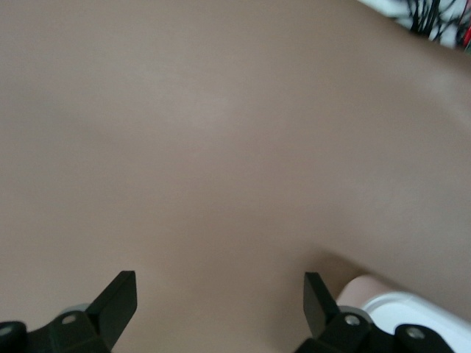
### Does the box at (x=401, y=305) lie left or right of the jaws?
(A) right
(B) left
A

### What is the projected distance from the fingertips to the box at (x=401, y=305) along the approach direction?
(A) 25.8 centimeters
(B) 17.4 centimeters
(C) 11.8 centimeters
A

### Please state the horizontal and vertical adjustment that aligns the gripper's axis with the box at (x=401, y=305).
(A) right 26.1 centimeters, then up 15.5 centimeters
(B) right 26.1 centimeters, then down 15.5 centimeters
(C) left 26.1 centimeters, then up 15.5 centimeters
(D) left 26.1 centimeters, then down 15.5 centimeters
B

